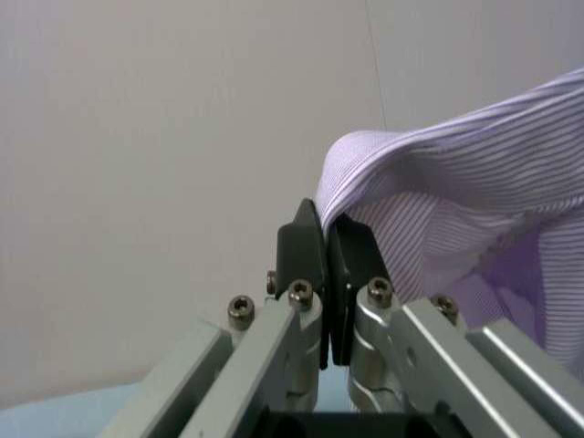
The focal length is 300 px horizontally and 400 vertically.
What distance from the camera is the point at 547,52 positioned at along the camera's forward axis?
16.79 inches

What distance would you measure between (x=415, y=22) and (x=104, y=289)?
29.36 inches

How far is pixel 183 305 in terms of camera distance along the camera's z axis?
66.4 centimetres

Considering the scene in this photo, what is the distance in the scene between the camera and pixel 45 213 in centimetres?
65.1

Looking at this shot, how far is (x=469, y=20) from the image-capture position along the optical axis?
43.0 cm

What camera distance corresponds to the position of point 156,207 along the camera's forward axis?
23.70 inches

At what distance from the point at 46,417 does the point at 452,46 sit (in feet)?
3.56

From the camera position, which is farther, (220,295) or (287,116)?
(220,295)

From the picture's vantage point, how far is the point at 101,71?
1.763ft

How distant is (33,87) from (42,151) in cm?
9.4

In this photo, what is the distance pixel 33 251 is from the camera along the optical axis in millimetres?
688

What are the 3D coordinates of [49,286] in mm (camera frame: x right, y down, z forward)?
(-572, 118, 711)

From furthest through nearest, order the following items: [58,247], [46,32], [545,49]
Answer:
[58,247]
[46,32]
[545,49]

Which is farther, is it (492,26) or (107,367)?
(107,367)

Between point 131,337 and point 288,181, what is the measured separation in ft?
1.62

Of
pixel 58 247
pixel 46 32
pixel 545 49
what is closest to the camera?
pixel 545 49

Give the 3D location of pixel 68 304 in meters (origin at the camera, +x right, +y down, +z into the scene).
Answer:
(-0.531, 0.151, 0.718)

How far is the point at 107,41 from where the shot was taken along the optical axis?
0.52m

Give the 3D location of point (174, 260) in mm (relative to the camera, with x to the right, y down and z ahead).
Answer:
(-241, 63, 632)

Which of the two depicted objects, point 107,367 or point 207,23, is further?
point 107,367

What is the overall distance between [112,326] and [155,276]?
7.05 inches

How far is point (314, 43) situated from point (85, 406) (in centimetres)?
83.6

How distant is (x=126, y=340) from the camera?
0.72 meters
